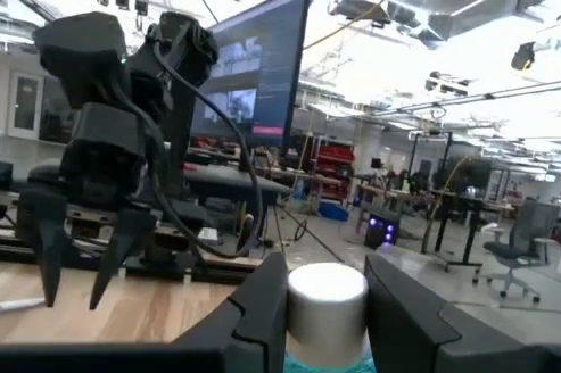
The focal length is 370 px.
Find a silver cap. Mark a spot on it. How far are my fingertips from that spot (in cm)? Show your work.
Where the fingertips would meet: at (325, 268), depth ≈ 10.9 cm
Silver cap: at (327, 284), depth ≈ 9.1 cm
Ahead = object depth - fingertip depth = 9.1 - 10.9 = -1.8 cm
Right of the fingertips ≈ -0.1 cm
Down from the fingertips ≈ 0.1 cm
Distance = sqrt(ahead^2 + right^2 + down^2) = sqrt((-1.8)^2 + (-0.1)^2 + 0.1^2) = 1.8 cm
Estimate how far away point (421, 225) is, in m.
5.72
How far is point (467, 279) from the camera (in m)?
4.46
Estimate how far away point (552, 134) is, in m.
5.33
